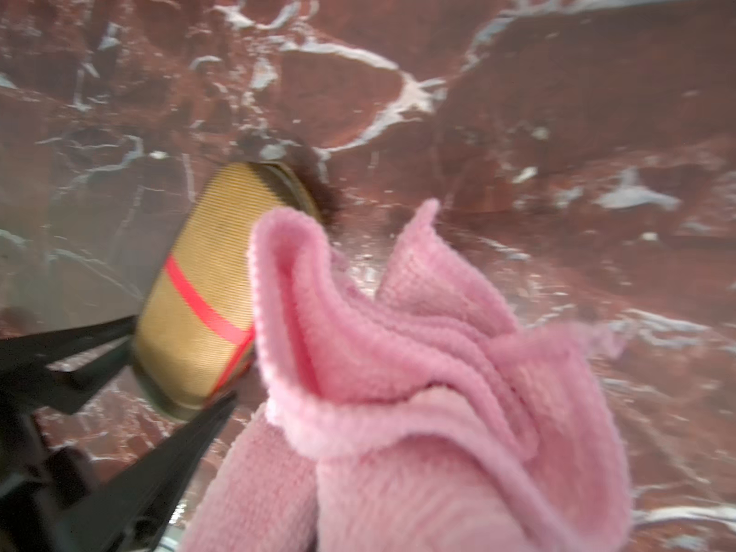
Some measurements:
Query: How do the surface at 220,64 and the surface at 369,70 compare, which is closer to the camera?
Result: The surface at 369,70.
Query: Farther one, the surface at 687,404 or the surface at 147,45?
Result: The surface at 147,45.
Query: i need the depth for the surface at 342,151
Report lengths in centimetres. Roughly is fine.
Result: Roughly 15 centimetres.
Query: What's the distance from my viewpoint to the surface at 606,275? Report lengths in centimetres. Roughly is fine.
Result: Roughly 13 centimetres.
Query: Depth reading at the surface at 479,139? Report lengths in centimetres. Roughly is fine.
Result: Roughly 13 centimetres.
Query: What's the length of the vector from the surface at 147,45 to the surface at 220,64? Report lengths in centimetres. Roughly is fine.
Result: Roughly 4 centimetres.
